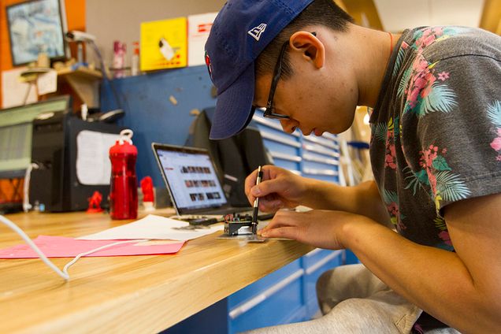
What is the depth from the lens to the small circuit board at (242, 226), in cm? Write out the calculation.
Edges: (220, 235), (264, 241)
True span across the view ≈ 8.5 cm
Span in the image = √((264 - 220)² + (241 - 235)²) = 44 px
Focal length ≈ 400 px
Distance = focal length · true span / span in the image = 400 · 8.5 / 44 = 77.3 cm
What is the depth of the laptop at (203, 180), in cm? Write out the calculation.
Edges: (152, 143), (249, 209)
True span across the view ≈ 34.2 cm
Span in the image = √((249 - 152)² + (209 - 143)²) = 117 px
Distance = focal length · true span / span in the image = 400 · 34.2 / 117 = 116.9 cm
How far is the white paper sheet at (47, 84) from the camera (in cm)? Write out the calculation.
Edges: (49, 70), (49, 93)
True span across the view ≈ 11.3 cm
Span in the image = 93 - 70 = 23 px
Distance = focal length · true span / span in the image = 400 · 11.3 / 23 = 196.5 cm
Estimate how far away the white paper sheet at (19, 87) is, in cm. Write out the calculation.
Edges: (19, 67), (19, 105)
True span across the view ≈ 21.6 cm
Span in the image = 105 - 67 = 38 px
Distance = focal length · true span / span in the image = 400 · 21.6 / 38 = 227.4 cm
